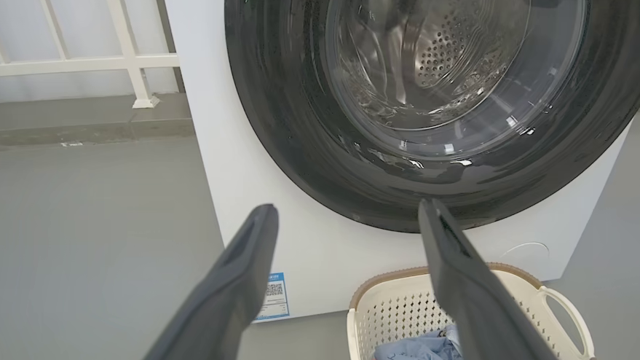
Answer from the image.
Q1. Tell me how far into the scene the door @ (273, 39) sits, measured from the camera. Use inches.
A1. It's about 13.9 in away.

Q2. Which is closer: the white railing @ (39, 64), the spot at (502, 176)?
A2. Going with the spot at (502, 176).

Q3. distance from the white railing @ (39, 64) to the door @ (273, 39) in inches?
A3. That's roughly 46.3 in.

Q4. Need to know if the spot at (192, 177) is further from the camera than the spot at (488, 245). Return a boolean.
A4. true

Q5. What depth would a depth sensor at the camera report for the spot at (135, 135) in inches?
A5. The spot at (135, 135) sits about 47.2 in away.

